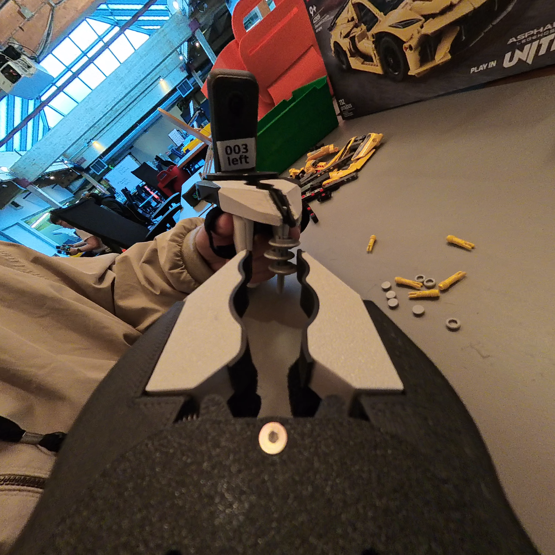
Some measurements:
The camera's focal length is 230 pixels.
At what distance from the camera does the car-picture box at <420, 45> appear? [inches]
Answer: The depth is 13.6 inches.
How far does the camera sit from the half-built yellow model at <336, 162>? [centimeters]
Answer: The half-built yellow model at <336, 162> sits about 40.2 centimeters away.
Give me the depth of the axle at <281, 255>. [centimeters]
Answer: About 13.6 centimeters from the camera.
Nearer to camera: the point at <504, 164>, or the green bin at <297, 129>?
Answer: I'd say the point at <504, 164>.
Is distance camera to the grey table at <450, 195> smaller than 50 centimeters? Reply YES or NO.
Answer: YES.
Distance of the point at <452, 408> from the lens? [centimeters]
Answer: The point at <452, 408> sits about 5.8 centimeters away.
